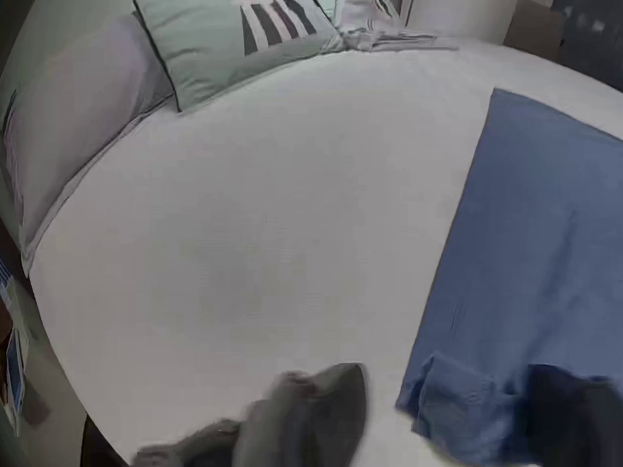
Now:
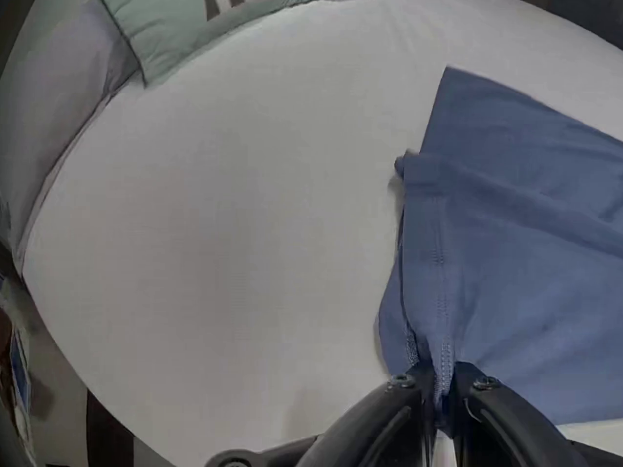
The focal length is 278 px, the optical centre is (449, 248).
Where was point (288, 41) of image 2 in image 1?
[325, 84]
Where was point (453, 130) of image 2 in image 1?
[504, 174]
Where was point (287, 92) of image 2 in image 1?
[332, 130]
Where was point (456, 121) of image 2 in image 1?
[504, 165]
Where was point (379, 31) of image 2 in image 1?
[414, 80]
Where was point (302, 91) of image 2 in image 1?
[348, 131]
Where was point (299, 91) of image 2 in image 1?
[344, 130]
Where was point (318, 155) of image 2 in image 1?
[372, 192]
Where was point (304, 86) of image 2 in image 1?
[349, 126]
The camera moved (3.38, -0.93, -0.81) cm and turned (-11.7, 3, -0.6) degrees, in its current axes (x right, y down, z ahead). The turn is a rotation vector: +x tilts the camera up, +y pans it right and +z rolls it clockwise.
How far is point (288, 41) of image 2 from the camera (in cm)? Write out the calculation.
In image 1: (325, 84)
Lens distortion: too large to triangulate
Estimated depth ≈ 27.0 cm
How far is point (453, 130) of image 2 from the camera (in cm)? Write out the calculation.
In image 1: (504, 174)
Lens distortion: too large to triangulate
Estimated depth ≈ 23.0 cm
